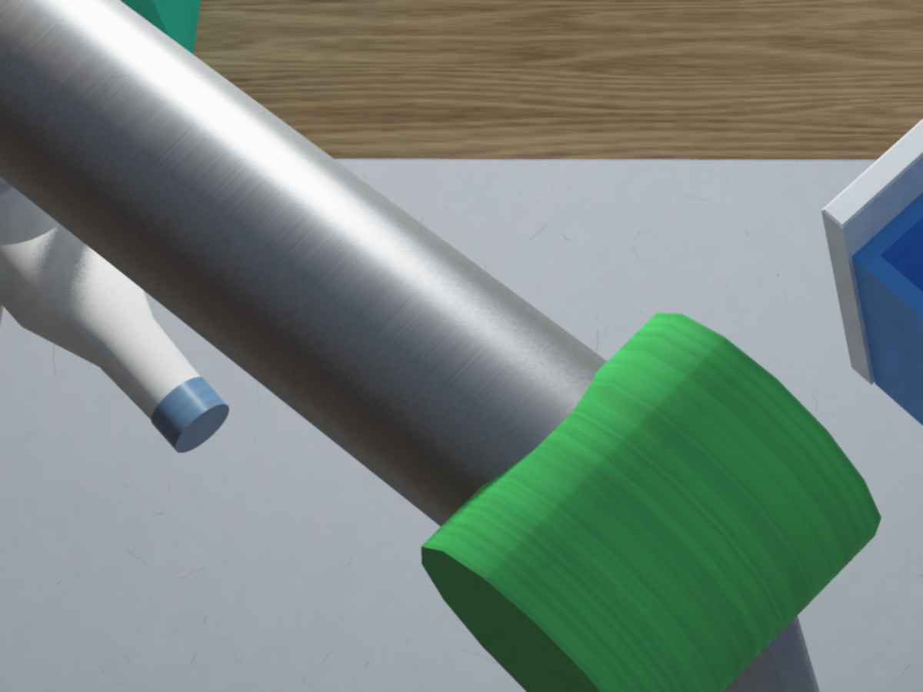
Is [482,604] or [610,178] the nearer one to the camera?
[482,604]

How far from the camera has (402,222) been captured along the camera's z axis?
4.863 ft

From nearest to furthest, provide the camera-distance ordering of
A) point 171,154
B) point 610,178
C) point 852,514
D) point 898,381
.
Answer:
1. point 852,514
2. point 171,154
3. point 898,381
4. point 610,178

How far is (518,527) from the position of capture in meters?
1.373

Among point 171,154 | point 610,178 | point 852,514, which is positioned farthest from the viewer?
point 610,178

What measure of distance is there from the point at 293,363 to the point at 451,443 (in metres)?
0.077

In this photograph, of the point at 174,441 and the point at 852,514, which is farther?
the point at 174,441

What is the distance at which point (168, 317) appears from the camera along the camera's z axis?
2.251m

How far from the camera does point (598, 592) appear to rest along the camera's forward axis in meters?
1.359

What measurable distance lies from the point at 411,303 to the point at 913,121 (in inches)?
59.49

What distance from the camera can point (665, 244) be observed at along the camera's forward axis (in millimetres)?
2221

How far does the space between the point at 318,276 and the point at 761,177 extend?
2.615 ft

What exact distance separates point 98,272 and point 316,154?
0.352 m

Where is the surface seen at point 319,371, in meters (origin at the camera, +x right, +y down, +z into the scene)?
(-0.049, 0.009, 1.458)

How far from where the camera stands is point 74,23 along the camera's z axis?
5.099ft

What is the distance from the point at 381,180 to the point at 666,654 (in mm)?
926

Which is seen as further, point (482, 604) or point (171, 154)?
point (171, 154)

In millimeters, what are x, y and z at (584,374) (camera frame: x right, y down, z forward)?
(41, 10, 1419)

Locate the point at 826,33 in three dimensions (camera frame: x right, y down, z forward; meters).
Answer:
(0.255, -0.218, 2.956)

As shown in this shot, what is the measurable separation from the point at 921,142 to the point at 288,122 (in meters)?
1.360

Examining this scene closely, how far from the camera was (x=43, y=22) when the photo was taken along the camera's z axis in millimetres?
1555

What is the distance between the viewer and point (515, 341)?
1.431m

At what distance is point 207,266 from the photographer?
148.8cm
